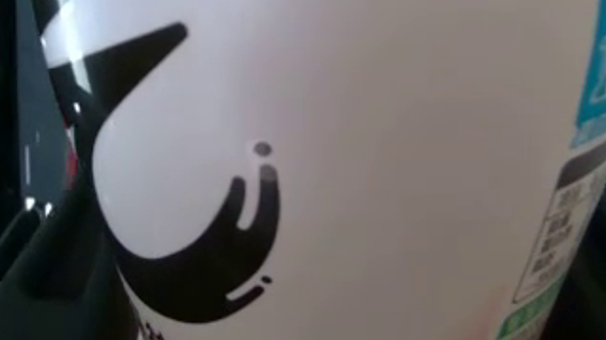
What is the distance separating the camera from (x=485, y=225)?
2.47 inches

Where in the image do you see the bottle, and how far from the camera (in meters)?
(331, 80), 0.053 meters

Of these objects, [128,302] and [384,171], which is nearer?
[384,171]

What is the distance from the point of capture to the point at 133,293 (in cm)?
7.7

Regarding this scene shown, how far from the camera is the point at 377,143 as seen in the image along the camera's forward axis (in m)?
0.056

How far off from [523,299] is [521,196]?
0.64 inches

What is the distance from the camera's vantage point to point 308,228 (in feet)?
0.202

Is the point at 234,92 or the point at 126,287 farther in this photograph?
the point at 126,287

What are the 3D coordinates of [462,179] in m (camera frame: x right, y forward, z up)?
(0.015, 0.059, -0.001)

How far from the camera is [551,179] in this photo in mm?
62

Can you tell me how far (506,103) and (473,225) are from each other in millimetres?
13

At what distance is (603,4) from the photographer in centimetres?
5.4

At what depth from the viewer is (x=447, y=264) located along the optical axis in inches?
2.55

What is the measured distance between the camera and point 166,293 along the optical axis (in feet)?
0.234

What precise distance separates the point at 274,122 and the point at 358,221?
13 millimetres

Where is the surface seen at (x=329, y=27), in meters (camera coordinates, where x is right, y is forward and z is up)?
(0.002, 0.051, 0.012)
